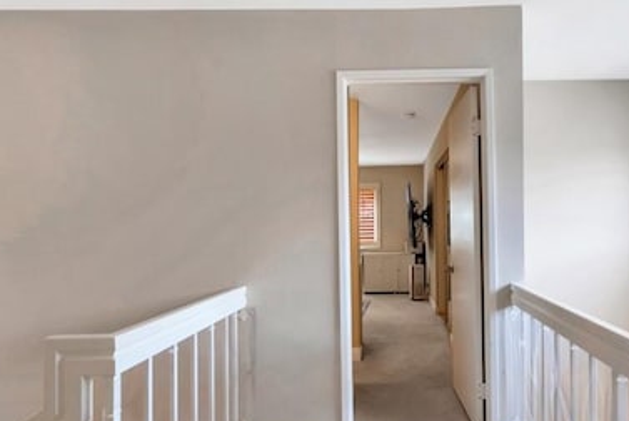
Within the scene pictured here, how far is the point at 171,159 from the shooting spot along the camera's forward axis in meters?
2.40

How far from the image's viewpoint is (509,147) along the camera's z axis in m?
2.07

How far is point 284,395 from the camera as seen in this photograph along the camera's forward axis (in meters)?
2.26

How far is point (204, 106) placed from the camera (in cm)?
238

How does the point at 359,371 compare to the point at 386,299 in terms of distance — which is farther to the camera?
the point at 386,299

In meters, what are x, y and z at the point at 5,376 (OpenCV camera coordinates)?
(-1.48, 0.83, 2.51)

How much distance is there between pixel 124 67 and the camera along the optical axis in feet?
8.05

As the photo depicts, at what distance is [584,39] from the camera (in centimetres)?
243

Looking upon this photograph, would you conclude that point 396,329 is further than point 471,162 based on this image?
Yes

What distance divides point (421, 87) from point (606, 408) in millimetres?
2533

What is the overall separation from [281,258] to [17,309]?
4.39 feet

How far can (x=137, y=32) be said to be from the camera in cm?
244

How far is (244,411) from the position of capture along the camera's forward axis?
225cm

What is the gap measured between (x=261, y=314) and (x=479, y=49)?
1771 millimetres

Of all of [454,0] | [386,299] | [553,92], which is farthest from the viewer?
[386,299]

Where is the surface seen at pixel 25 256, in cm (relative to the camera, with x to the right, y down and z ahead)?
(-140, 23, 252)

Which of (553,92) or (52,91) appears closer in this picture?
(52,91)

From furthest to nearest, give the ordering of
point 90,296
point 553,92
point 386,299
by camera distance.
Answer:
point 386,299
point 553,92
point 90,296

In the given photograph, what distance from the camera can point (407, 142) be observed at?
5.31 m

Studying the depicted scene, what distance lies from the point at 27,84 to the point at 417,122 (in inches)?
119

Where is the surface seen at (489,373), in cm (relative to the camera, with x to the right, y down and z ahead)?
(90, 83, 206)

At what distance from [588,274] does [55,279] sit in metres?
3.57

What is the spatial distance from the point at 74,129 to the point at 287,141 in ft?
3.57
